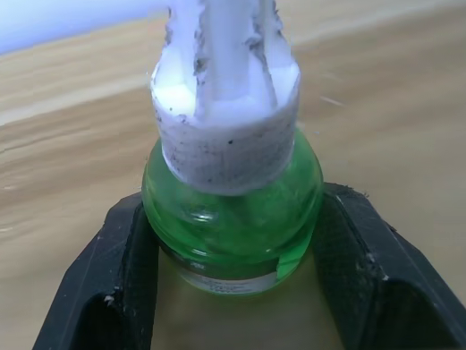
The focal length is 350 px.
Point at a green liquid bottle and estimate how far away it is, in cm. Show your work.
Pixel: (237, 245)
Endpoints: (149, 221), (318, 208)
Span in pixels = √((318 - 149)² + (221 - 208)²) = 169 px
Physical span ≈ 3.6 cm
Distance from the camera = focal length × physical span / span in pixels = 350 × 3.6 / 169 = 7.5 cm
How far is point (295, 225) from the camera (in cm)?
7.3
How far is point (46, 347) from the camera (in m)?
0.05
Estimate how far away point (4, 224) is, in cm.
12.4
